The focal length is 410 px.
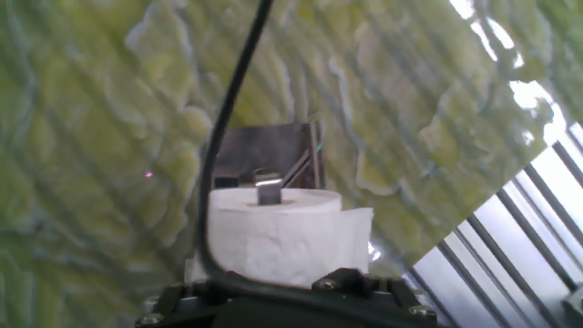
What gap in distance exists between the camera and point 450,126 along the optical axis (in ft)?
1.32

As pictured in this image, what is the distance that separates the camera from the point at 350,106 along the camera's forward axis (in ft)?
1.27

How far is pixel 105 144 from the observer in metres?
0.35

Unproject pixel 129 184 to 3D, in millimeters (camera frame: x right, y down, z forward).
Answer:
(-141, 21, 354)

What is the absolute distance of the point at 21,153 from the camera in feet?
1.12

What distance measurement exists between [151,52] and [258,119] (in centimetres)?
10.9

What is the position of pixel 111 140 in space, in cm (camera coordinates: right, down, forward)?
(-15.6, -1.7, 35.3)

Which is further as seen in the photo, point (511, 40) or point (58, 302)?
point (511, 40)

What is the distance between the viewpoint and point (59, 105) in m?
0.35

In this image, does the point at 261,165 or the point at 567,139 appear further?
the point at 567,139

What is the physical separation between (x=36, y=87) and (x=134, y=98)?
78 mm

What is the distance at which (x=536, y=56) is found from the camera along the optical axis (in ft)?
1.38

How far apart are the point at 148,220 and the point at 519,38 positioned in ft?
1.31

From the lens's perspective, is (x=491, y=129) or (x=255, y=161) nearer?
(x=255, y=161)

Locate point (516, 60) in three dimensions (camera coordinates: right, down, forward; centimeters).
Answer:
(22.3, -10.0, 41.5)

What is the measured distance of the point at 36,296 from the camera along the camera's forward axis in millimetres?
340

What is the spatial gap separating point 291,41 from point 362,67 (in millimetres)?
71

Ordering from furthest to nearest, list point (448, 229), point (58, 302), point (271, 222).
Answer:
point (448, 229) → point (58, 302) → point (271, 222)

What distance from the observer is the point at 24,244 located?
0.34 metres

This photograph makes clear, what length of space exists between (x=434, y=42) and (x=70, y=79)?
0.33 m

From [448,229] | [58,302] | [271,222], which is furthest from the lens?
[448,229]

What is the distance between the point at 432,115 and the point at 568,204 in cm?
17.2

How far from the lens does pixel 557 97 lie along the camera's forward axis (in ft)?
1.38
